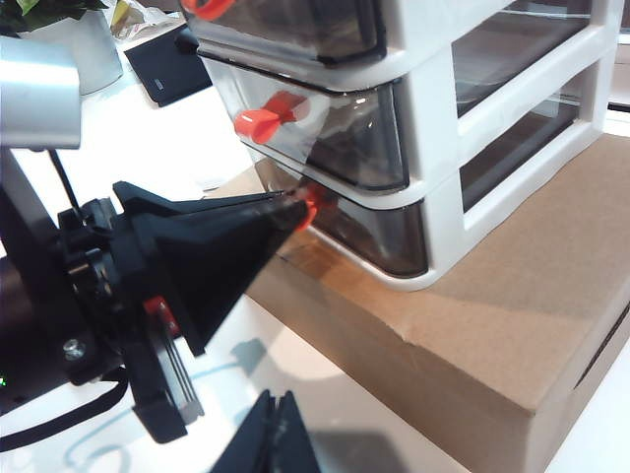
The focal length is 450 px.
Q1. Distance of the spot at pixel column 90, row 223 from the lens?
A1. 189 mm

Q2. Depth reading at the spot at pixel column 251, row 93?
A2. 191 mm

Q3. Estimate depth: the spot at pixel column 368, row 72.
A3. 136 mm

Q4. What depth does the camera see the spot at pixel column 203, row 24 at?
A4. 183 mm

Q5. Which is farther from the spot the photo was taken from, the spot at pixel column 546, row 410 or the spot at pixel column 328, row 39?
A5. The spot at pixel column 546, row 410

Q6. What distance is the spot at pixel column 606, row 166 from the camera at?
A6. 236 mm

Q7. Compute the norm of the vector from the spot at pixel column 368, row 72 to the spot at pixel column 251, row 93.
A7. 71 mm

